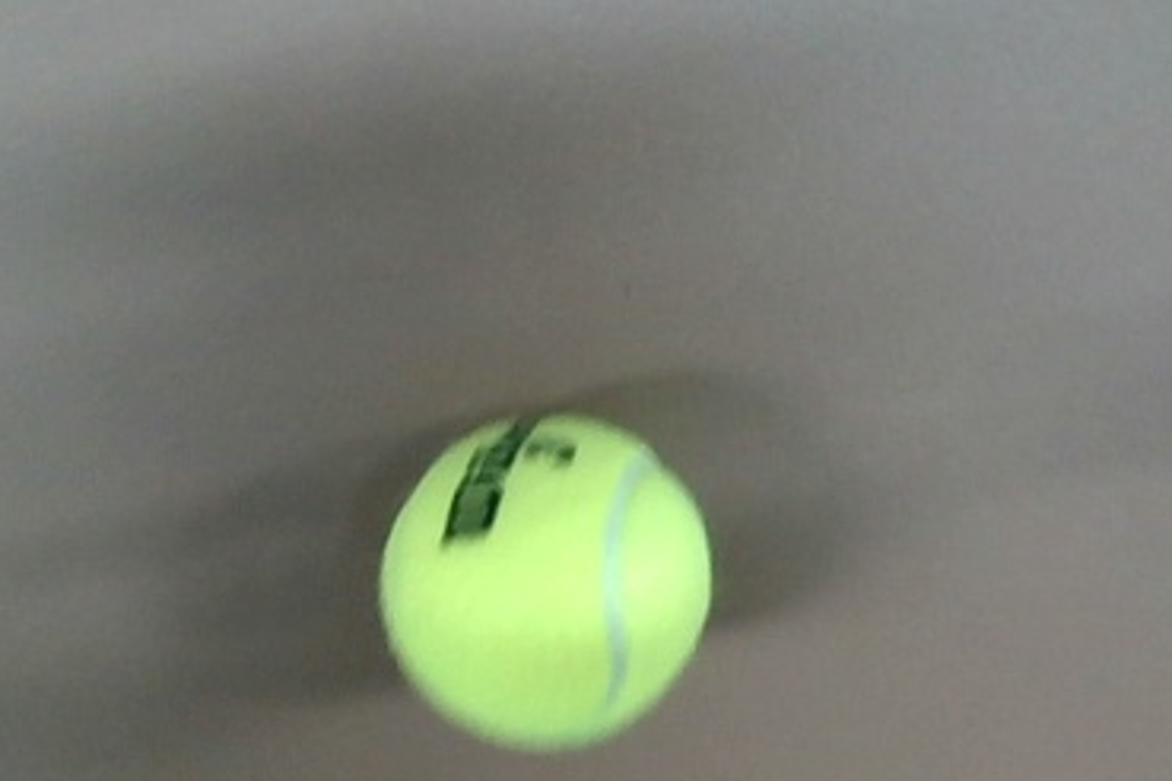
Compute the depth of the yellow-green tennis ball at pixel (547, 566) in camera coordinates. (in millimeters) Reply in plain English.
From the viewpoint of this photo, the yellow-green tennis ball at pixel (547, 566) is 242 millimeters away.
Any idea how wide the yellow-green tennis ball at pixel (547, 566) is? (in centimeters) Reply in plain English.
Width-wise, the yellow-green tennis ball at pixel (547, 566) comes in at 6.7 centimeters.
